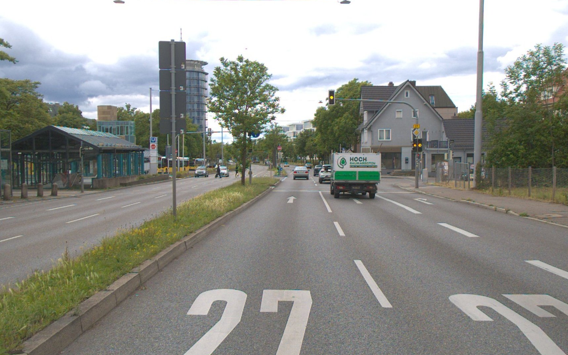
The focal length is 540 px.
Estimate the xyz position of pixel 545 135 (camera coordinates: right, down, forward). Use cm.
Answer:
(1411, -217, 2884)

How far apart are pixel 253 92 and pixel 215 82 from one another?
2.39 meters

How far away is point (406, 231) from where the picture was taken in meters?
13.0

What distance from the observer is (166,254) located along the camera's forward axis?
820 centimetres

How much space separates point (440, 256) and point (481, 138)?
71.9ft

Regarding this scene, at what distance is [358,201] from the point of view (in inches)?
921

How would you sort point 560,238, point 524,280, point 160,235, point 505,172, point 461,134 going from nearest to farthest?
point 524,280
point 160,235
point 560,238
point 505,172
point 461,134

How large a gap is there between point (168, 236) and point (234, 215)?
253 inches

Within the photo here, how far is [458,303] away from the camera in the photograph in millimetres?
6217

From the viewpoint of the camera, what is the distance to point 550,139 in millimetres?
28421

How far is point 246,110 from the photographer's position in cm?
2976

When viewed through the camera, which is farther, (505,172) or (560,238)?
(505,172)

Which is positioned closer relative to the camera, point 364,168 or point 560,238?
point 560,238

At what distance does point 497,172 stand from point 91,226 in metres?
22.2

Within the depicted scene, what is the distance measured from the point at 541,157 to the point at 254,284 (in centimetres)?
2651

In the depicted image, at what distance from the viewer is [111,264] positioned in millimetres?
7092

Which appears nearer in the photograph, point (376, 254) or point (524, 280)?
point (524, 280)

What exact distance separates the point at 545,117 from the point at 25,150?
124ft

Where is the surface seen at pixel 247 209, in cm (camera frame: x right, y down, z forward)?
(-126, 107, 1860)

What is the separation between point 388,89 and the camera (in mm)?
76267

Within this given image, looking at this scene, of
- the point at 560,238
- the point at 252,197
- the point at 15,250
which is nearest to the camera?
the point at 15,250

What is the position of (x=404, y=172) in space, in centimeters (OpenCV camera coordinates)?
(1573, -61, 7001)

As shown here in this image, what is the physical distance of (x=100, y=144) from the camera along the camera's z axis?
134 feet
